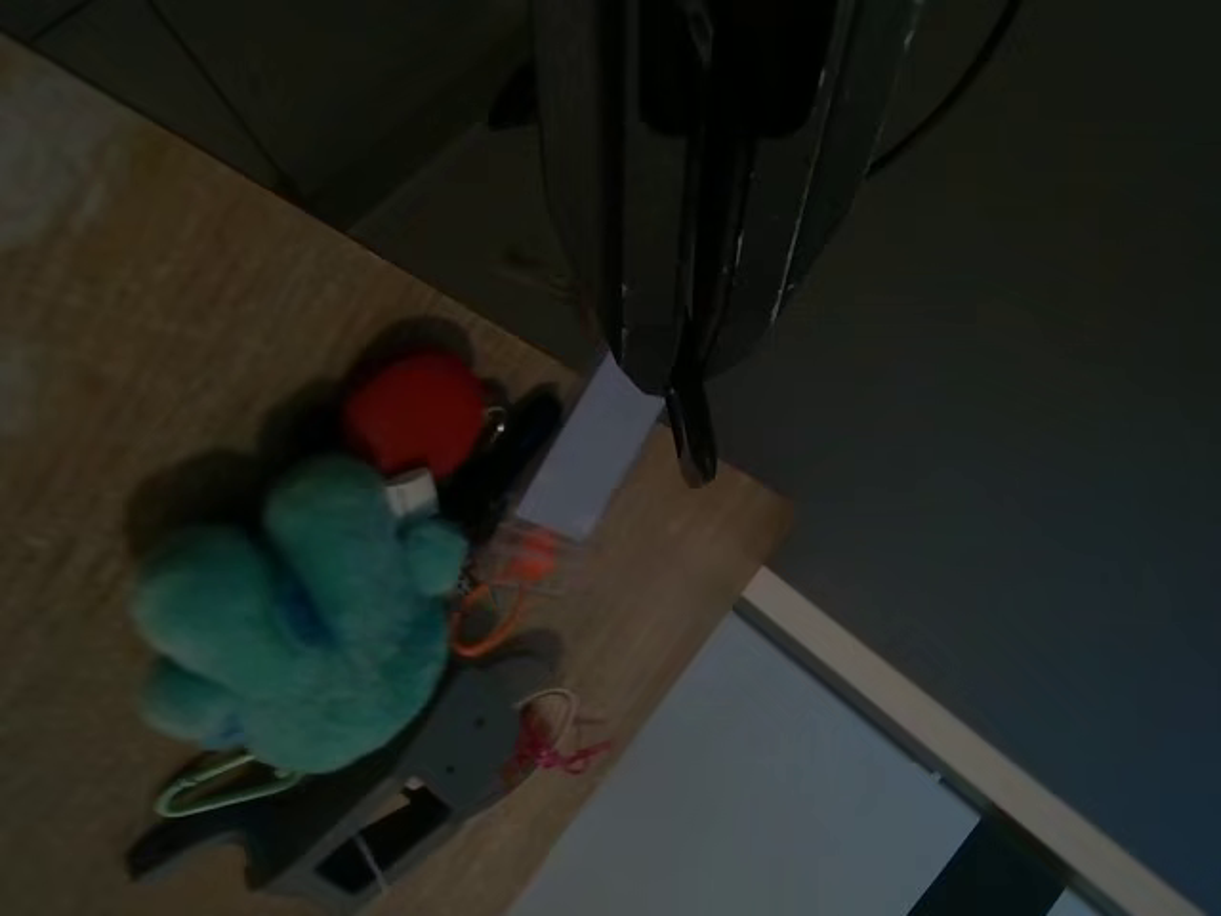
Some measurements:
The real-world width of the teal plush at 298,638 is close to 8 centimetres.
